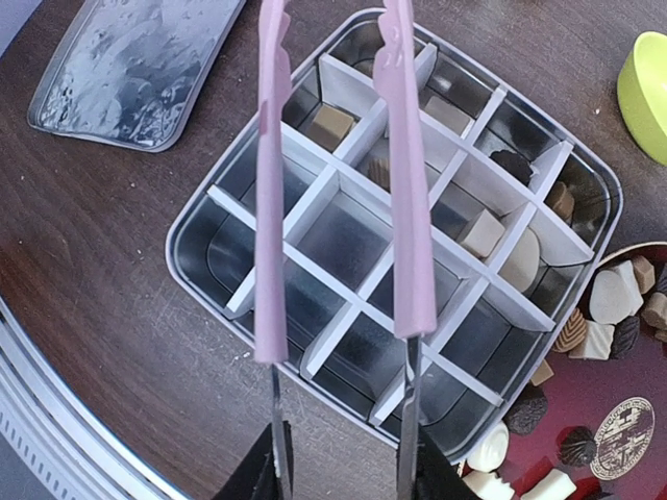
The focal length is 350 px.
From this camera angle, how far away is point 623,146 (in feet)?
0.677

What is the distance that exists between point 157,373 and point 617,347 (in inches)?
12.10

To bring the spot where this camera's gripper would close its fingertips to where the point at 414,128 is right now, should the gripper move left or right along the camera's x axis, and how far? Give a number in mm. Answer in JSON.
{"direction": "right", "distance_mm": 17}

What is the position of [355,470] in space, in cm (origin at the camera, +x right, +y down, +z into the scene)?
(1.1, 14.3, 19.6)

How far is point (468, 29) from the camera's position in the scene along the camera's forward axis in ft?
0.723

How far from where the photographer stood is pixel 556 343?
17.7cm

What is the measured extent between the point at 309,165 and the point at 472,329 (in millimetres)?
134

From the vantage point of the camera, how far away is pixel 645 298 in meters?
0.185

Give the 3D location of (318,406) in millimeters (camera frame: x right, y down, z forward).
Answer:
(-12, 97, 201)

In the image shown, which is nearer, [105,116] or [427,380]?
[427,380]

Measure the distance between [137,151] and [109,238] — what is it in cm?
6.6

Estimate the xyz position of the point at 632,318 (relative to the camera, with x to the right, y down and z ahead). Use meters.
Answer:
(0.197, 0.048, 0.177)

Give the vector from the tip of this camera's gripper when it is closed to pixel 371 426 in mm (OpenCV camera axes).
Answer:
(13, 28, 56)

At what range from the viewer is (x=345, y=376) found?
198mm

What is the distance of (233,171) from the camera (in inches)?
7.01

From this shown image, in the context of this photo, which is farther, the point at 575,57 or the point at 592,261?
the point at 575,57

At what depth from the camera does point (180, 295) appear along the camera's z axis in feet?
0.694

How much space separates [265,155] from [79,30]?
338mm

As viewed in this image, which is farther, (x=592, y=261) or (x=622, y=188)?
(x=622, y=188)

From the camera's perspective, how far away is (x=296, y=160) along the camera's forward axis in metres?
0.200

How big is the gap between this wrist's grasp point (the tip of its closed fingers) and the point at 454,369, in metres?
0.079

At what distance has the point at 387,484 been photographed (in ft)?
0.635

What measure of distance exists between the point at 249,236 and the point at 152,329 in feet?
0.307

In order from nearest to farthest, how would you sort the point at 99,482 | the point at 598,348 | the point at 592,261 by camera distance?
the point at 592,261 → the point at 598,348 → the point at 99,482

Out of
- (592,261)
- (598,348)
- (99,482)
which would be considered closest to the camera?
(592,261)

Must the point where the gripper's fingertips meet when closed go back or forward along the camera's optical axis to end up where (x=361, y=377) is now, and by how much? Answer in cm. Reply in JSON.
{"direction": "forward", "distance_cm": 10.7}
